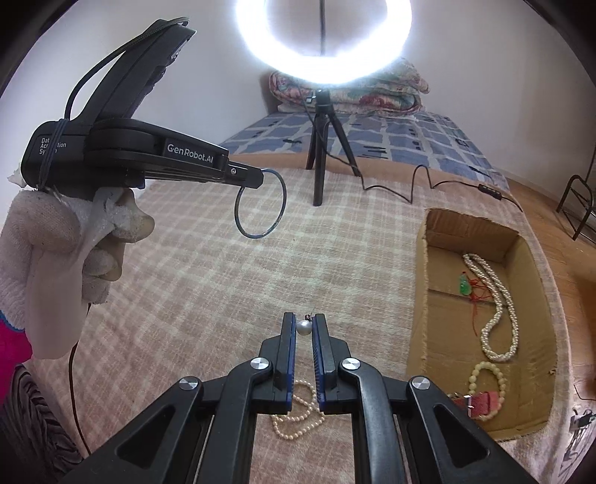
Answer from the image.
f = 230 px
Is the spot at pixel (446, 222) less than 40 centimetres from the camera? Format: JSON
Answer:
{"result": true}
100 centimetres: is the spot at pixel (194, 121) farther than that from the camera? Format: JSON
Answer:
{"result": false}
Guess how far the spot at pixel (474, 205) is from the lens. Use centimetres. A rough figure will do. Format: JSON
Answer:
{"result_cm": 35}
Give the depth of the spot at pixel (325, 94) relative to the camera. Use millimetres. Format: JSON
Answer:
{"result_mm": 305}
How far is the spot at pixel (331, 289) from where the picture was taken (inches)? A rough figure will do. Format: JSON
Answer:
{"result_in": 10}
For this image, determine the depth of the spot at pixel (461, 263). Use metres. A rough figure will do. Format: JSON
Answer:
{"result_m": 0.26}
